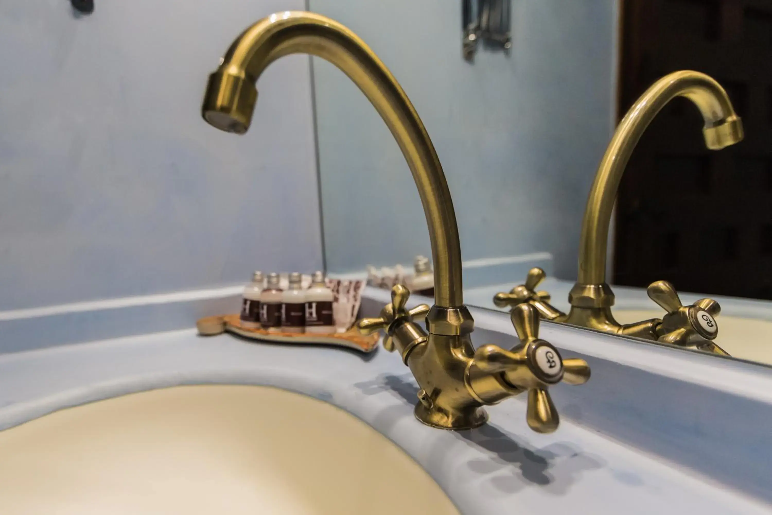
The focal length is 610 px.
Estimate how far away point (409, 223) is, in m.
0.92
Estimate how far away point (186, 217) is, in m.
0.78
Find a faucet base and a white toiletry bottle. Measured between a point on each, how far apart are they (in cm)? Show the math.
Faucet base: at (452, 418), depth ≈ 42.6 cm
White toiletry bottle: at (319, 306), depth ≈ 69.3 cm
Gap across the image ≈ 13.5 cm
Depth gap = 69.3 - 42.6 = 26.7 cm
Distance = sqrt(gap across the image^2 + depth gap^2) = sqrt(13.5^2 + 26.7^2) = 29.9 cm
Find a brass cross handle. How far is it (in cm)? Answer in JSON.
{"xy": [533, 368], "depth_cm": 33.7}
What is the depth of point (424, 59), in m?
0.91
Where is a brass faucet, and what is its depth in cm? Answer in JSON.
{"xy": [448, 316], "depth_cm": 42.2}
